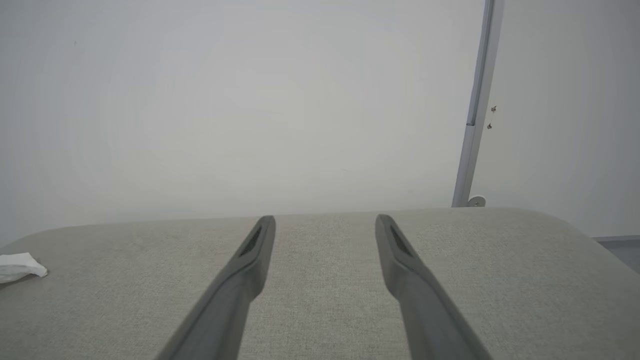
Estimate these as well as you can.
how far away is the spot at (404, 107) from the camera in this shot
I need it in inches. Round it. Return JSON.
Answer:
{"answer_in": 19}
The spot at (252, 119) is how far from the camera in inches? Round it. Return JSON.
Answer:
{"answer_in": 20}
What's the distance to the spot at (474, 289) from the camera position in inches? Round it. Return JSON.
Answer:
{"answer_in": 10}
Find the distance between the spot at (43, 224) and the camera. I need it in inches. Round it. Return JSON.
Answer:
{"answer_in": 26}
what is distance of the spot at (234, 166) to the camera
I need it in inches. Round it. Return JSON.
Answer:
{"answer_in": 22}
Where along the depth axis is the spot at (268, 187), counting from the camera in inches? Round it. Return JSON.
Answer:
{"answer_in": 23}
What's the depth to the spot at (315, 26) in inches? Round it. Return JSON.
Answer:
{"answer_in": 17}
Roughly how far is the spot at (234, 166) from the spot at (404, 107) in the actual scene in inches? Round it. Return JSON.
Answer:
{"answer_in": 15}
